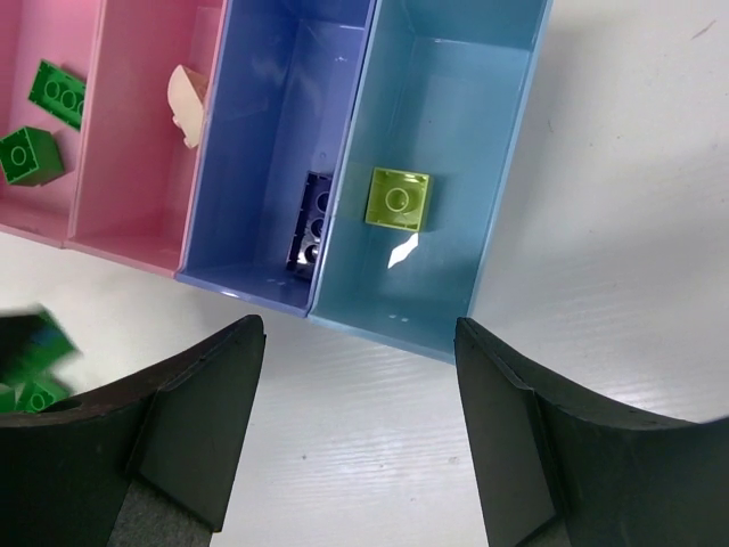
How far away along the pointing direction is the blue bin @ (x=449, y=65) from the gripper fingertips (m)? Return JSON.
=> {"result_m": 0.176}
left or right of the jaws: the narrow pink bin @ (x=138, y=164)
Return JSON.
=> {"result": "left"}
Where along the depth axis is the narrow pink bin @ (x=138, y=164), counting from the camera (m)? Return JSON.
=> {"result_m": 0.278}
